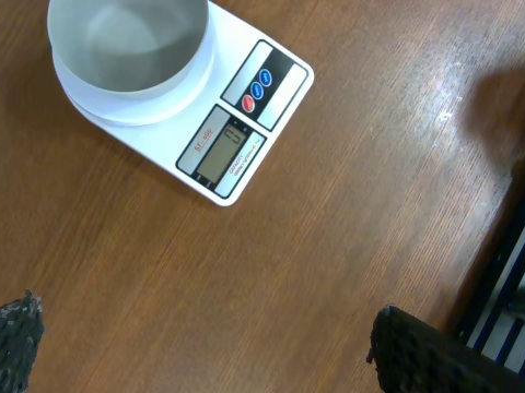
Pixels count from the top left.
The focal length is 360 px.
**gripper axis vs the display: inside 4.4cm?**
Yes.

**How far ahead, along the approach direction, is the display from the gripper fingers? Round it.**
24cm.

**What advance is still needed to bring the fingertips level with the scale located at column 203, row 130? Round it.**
24cm.

